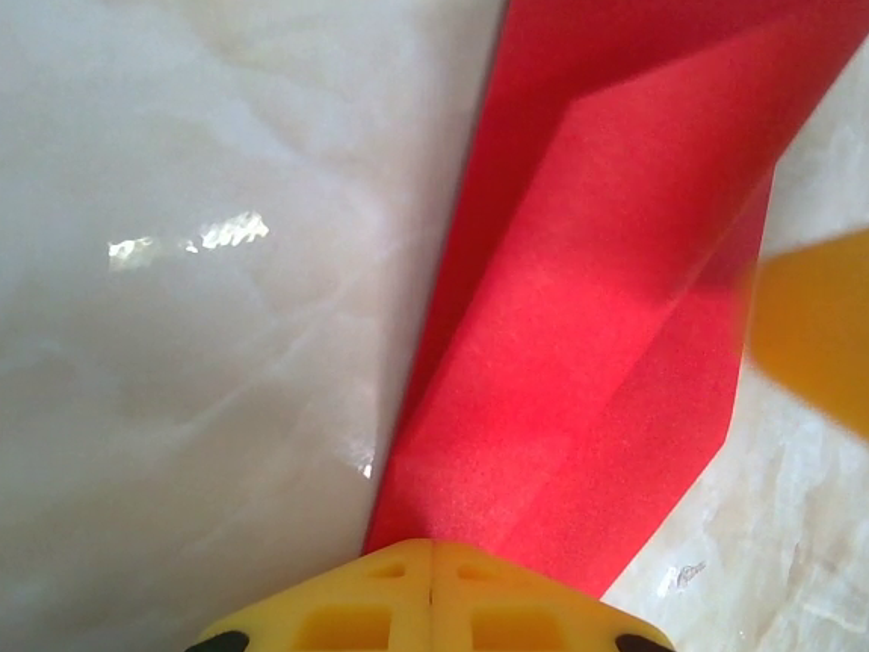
Input: If the end effector wanted to touch the red paper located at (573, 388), how should it shift along each of its own axes?
Output: 26 millimetres to the right; 18 millimetres up; 28 millimetres forward
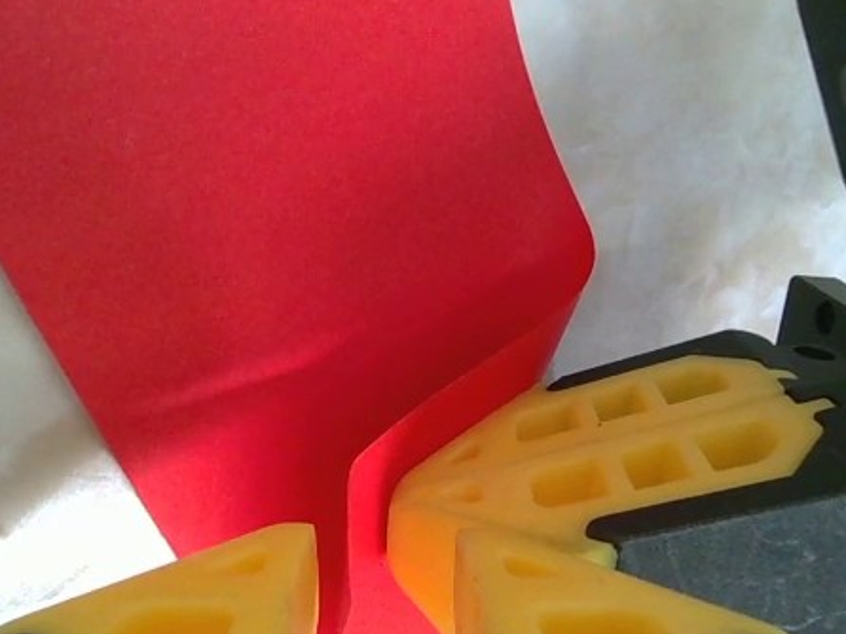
Input: If the end effector wanted to touch the red paper sheet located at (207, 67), how should it shift along each of its own axes?
Output: 25 millimetres to the left; 55 millimetres up; 36 millimetres forward
